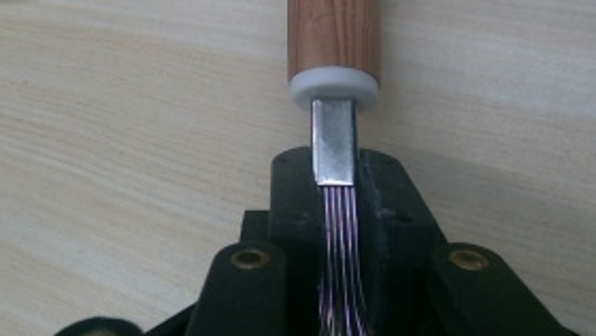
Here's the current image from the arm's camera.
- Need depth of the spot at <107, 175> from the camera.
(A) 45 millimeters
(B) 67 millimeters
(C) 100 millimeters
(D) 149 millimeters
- (D)
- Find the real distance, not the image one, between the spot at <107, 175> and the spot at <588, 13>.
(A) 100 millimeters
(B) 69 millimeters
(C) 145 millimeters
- (C)
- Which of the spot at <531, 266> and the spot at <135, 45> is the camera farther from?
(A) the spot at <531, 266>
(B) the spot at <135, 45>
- (B)
